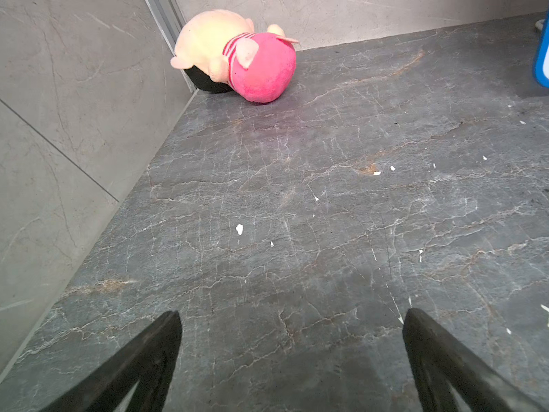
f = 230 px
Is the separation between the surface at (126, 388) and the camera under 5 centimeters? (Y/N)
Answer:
N
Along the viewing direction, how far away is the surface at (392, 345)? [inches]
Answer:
5.0 inches
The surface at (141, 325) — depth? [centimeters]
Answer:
17.5 centimeters
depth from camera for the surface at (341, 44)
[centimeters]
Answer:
35.8 centimeters
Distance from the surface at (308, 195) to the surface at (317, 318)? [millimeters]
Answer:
95 millimeters
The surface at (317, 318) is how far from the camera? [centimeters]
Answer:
14.6 centimeters
